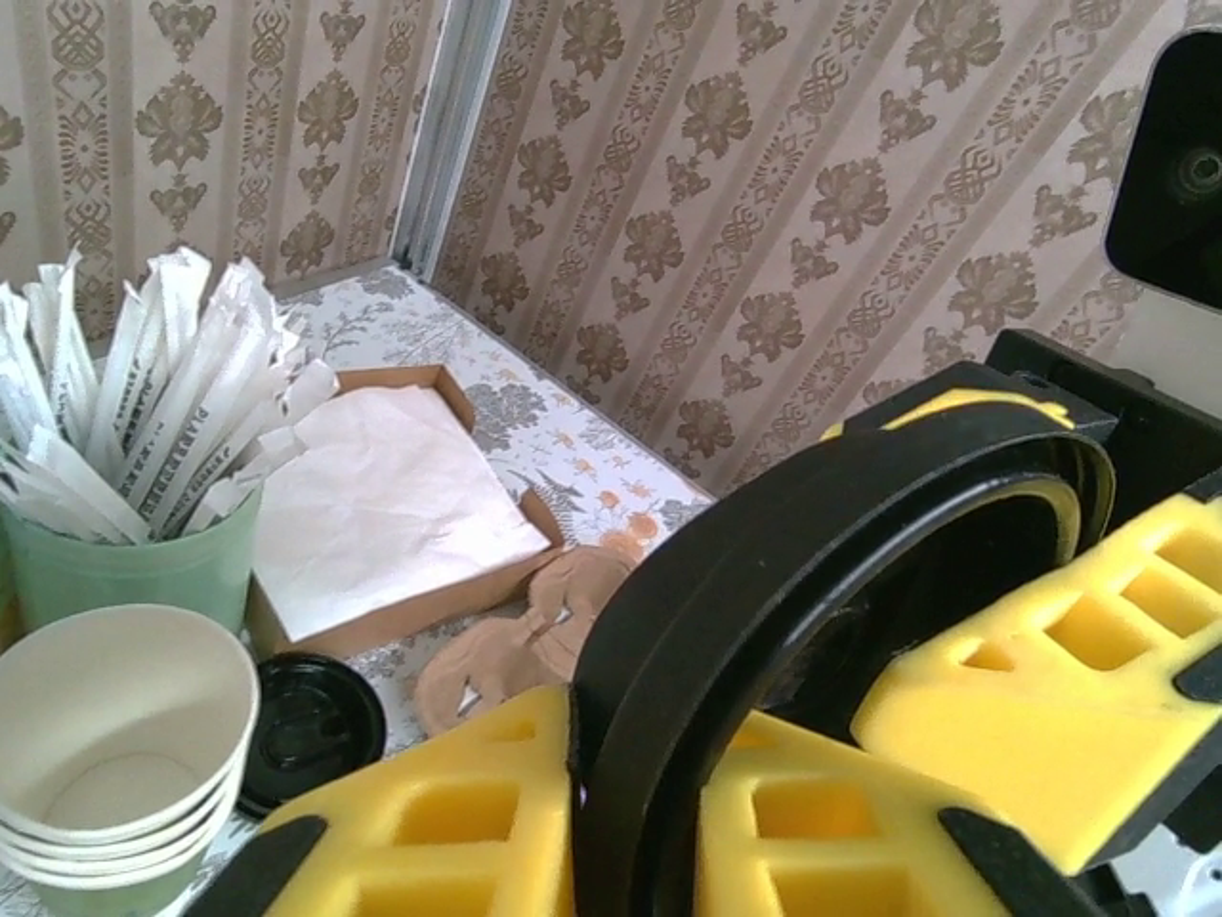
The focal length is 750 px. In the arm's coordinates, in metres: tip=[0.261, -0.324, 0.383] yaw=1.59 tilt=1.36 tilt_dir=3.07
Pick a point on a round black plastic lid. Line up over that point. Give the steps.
Round black plastic lid: at (821, 554)
Spot straight below the gripper: (631, 732)
Offset right in the image ≈ 0.000 m
Offset up in the image ≈ -0.006 m (measured in the arm's xy plane; from this camera angle, the point appears above the landing spot)
Image right, in the arm's axes = (cos(yaw), sin(yaw)) = (cos(1.59), sin(1.59)) = (-0.019, 1.000)
Image up, in the arm's axes = (-sin(yaw), cos(yaw)) = (-1.000, -0.019)
Move = offset right × image right + offset up × image up = 0.000 × (-0.019, 1.000) + (-0.006) × (-1.000, -0.019) = (0.006, 0.000) m
New position = tip + move = (0.261, -0.324) + (0.006, 0.000) = (0.267, -0.324) m
Distance to move = √(0.006² + 0.000²) = 0.006 m
Lined up already (within 0.02 m)? 0.006 < 0.02, so yes
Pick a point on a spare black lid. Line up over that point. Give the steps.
Spare black lid: at (306, 717)
Spot straight below the gripper: (631, 732)
Offset right in the image ≈ -0.057 m
Offset up in the image ≈ 0.182 m
Image right, in the arm's axes = (cos(yaw), sin(yaw)) = (cos(1.59), sin(1.59)) = (-0.019, 1.000)
Image up, in the arm's axes = (-sin(yaw), cos(yaw)) = (-1.000, -0.019)
Move = offset right × image right + offset up × image up = -0.057 × (-0.019, 1.000) + 0.182 × (-1.000, -0.019) = (-0.181, -0.060) m
New position = tip + move = (0.261, -0.324) + (-0.181, -0.060) = (0.080, -0.384) m
Distance to move = √((-0.181)² + (-0.060)²) = 0.191 m
Lined up already (within 0.02 m)? 0.191 ≥ 0.02, so no
